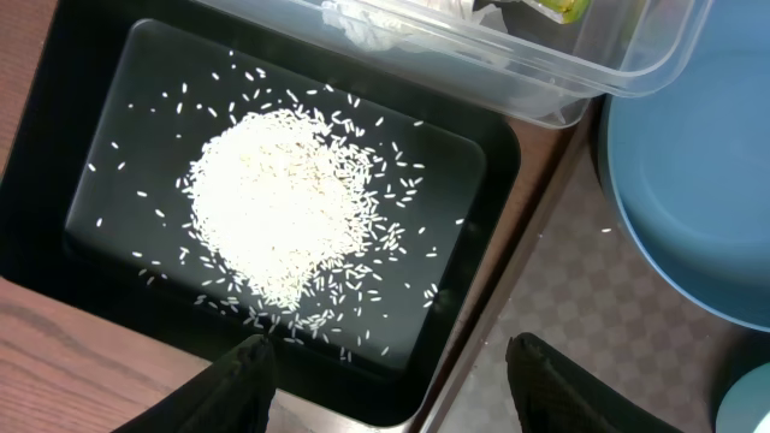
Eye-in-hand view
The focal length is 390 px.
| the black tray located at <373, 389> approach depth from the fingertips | 109 mm |
